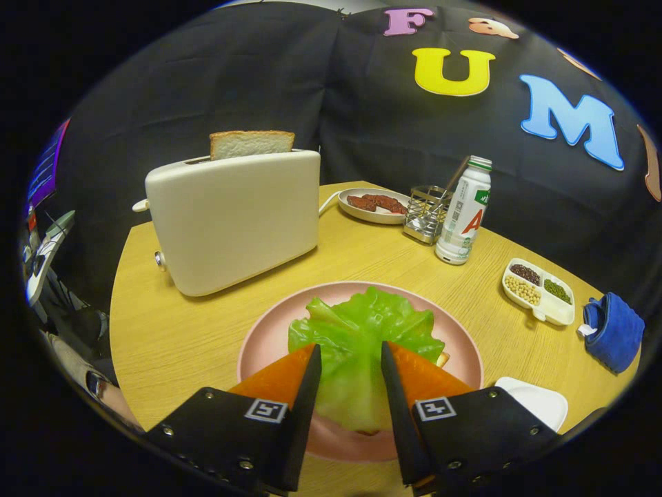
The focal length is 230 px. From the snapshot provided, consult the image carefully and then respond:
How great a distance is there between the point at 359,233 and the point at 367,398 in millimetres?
347

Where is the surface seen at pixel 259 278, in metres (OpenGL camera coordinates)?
(-0.098, -0.046, -0.296)

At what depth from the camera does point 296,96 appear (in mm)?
775

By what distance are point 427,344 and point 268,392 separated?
0.121 metres

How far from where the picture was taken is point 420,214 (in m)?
0.398

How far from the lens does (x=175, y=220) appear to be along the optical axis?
18.3 cm

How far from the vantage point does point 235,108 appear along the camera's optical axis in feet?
2.182

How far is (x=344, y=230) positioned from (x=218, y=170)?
28.6 cm

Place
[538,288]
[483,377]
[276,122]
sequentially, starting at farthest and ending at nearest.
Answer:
[276,122]
[538,288]
[483,377]

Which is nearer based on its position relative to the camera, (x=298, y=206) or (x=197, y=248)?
(x=197, y=248)

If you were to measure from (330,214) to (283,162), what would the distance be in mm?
275

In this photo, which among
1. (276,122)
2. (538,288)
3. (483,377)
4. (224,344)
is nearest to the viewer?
(483,377)

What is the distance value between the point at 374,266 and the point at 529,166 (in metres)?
0.566

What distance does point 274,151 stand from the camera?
23.7 cm

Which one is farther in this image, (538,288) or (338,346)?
(538,288)

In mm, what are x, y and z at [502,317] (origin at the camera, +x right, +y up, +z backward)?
(229, -106, -226)

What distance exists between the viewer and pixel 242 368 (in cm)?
14.2

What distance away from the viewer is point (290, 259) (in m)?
0.322

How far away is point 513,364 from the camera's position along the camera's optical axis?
156 millimetres

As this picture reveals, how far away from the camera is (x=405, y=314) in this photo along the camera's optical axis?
0.168 meters

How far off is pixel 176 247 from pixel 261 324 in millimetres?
128

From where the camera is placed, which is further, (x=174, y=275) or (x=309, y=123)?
(x=309, y=123)

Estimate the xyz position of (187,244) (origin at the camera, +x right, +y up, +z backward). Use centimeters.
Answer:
(-15.1, 0.6, -20.4)
